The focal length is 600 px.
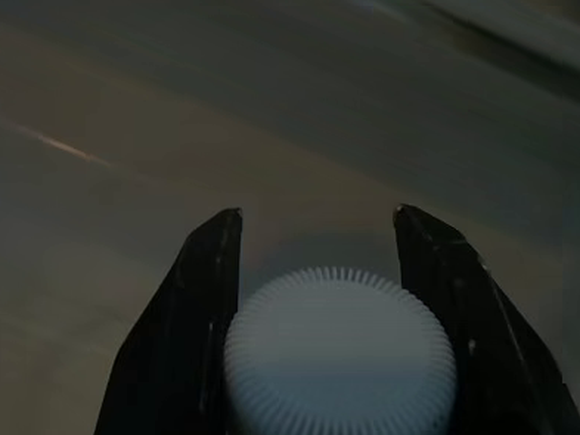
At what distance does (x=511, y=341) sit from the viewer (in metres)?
0.075

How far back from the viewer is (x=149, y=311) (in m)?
0.081

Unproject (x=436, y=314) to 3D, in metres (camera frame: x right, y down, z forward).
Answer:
(0.020, 0.013, 0.085)

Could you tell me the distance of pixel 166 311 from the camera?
0.078 m

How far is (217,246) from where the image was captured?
0.093m

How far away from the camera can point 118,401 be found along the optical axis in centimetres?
6.9

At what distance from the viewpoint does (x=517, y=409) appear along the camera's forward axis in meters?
0.068

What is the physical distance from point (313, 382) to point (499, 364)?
2.2 cm

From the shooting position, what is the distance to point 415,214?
0.346ft

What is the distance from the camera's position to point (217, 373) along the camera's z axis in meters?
0.074

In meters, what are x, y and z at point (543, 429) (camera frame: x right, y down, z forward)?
(0.027, 0.023, 0.067)

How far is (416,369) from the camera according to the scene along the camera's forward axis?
2.85 inches

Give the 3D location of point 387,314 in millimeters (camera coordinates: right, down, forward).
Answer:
(13, 12, 79)

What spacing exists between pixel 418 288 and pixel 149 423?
45mm

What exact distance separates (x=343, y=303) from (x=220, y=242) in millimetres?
24

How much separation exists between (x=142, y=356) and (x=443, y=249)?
46mm
